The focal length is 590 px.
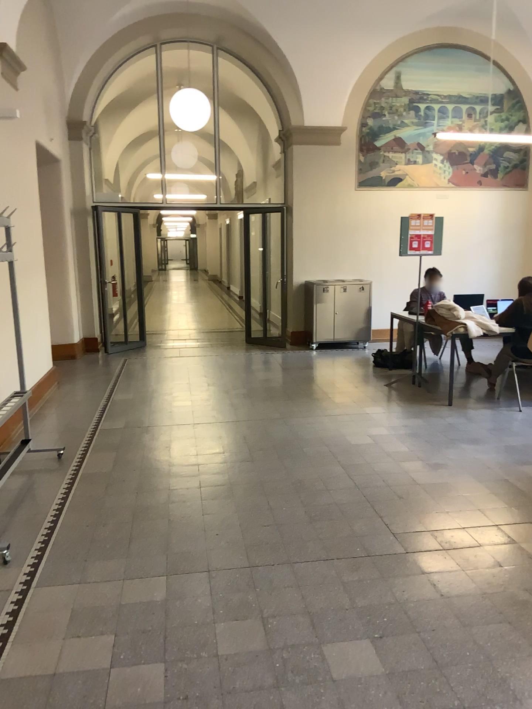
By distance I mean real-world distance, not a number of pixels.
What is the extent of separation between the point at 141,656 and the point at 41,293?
290cm

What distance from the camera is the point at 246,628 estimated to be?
7.81 feet

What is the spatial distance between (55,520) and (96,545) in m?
0.40

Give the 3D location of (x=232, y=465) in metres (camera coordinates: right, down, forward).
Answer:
(-0.23, 0.84, 4.15)

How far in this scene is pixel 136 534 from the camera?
316cm

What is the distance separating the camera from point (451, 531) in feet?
10.3

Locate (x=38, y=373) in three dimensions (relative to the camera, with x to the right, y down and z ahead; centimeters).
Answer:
(-175, 21, 455)

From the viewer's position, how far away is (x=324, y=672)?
7.04ft

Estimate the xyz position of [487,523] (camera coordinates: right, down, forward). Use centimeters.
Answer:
(123, 97, 323)

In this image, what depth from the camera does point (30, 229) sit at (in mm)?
4137

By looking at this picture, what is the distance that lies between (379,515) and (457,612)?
3.00 feet

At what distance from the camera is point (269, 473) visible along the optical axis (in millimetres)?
3996

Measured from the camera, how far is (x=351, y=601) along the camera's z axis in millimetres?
2557

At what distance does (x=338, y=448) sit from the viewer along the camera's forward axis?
4.44m

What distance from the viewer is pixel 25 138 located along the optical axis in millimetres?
4051

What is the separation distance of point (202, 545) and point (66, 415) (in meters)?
2.39

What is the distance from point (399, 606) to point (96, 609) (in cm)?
129

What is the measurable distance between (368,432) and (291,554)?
2000 mm

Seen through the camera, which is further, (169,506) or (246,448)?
(246,448)
